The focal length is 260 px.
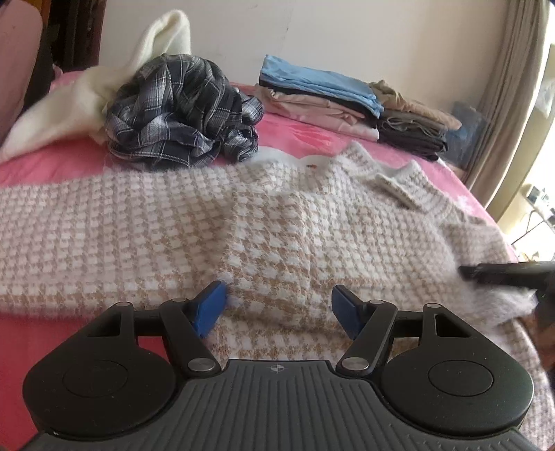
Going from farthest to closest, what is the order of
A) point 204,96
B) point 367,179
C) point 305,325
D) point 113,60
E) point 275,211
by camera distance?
point 113,60 → point 367,179 → point 204,96 → point 275,211 → point 305,325

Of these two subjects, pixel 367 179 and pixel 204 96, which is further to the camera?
pixel 367 179

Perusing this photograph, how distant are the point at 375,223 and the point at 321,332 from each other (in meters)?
0.122

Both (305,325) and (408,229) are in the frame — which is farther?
(408,229)

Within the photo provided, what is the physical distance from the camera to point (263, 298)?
0.157m

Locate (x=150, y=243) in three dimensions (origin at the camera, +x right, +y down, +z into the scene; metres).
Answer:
(-0.096, 0.012, 0.179)

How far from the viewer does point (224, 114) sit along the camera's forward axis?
28.2 cm

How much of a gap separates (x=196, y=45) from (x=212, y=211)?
1.422 meters

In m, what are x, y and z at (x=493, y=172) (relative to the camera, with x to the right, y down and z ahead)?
(1.286, -0.326, 1.139)

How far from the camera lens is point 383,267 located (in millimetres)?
202

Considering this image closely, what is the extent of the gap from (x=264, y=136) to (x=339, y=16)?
1215mm

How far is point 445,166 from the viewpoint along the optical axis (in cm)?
60.8

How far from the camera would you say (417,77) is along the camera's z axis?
1.205 meters

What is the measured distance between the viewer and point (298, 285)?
166 millimetres

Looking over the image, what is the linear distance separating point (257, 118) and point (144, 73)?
0.528 feet

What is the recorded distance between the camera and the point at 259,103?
12.84 inches

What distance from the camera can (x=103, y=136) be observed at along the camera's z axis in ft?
0.805

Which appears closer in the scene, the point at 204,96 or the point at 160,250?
the point at 160,250

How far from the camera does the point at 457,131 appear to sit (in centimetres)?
120.3

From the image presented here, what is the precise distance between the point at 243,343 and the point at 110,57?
71.37 inches

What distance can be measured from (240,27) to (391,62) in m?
0.859

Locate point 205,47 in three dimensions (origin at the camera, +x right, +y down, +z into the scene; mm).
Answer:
(-401, -1001, 1159)

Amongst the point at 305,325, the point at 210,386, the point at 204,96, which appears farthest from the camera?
the point at 204,96
